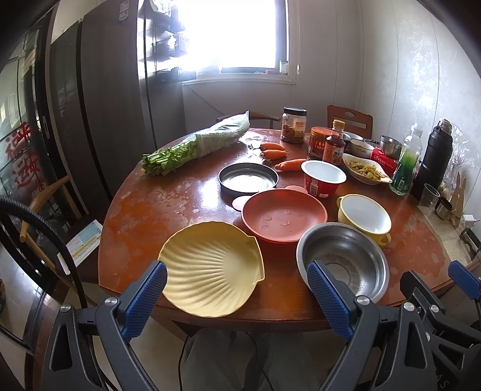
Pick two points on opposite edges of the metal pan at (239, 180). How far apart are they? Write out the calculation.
Real span ≈ 14.0 cm
Opposite edges: (219, 181), (278, 175)
Span in pixels = √((278 - 219)² + (181 - 175)²) = 59 px
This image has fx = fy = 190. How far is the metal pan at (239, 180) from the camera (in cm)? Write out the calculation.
Depth = focal length · real span / span in pixels = 190 · 14.0 / 59 = 45.1 cm
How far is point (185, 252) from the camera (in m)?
0.263
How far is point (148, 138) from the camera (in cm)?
88.3
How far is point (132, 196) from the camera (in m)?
0.392
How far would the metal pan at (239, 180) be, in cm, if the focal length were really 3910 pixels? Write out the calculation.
Depth = focal length · real span / span in pixels = 3910 · 14.0 / 59 = 927.8 cm
